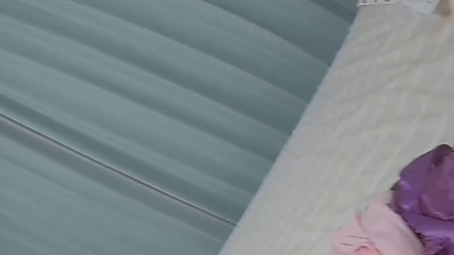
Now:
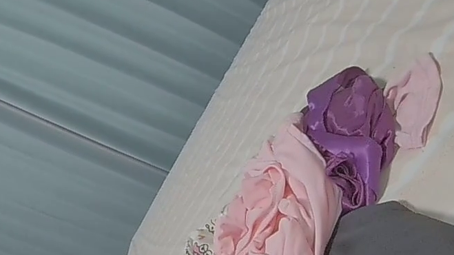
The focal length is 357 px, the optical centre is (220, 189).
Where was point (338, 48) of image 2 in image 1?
[421, 120]
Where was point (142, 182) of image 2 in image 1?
[207, 233]
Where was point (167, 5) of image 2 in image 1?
[234, 61]
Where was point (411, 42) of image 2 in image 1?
out of view
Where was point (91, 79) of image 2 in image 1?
[159, 132]
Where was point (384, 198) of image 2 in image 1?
out of view
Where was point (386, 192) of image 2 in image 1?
out of view
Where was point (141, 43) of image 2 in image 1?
[209, 98]
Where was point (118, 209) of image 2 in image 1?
out of view
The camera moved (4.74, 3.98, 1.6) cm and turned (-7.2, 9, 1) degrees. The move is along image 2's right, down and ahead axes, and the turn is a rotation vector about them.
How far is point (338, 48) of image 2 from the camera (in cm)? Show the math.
In image 1: (421, 120)
Lens distortion: too large to triangulate
Depth ~ 52.8 cm
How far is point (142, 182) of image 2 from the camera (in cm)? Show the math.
In image 1: (207, 233)
Lens distortion: small
Without the rotation = (207, 233) rotated by (7.2, -9, -1) degrees = (151, 189)
Shift in x = 151 - 142 = 9 px, too small to triangulate
Depth ~ 205.2 cm
